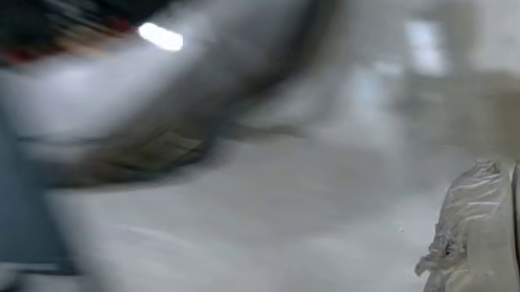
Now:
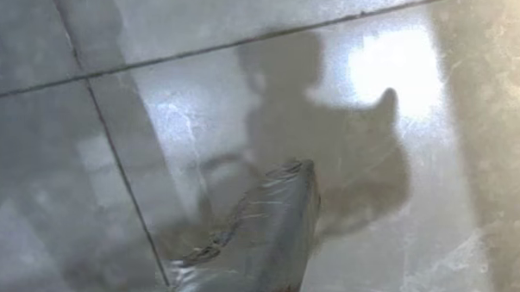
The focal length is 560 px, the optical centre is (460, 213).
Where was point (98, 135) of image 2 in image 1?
[425, 18]
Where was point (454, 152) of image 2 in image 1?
out of view
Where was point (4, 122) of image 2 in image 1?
[368, 8]
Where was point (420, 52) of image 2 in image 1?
out of view
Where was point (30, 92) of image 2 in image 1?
out of view
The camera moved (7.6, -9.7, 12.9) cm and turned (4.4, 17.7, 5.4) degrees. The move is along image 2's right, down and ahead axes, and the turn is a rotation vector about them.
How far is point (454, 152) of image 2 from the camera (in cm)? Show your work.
Same point in image 1: out of view, so can't triangulate
Estimated depth ≈ 58.9 cm
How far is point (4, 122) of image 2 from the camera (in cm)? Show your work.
Same point in image 1: (368, 8)
Lens distortion: too large to triangulate
Estimated depth ≈ 50.6 cm
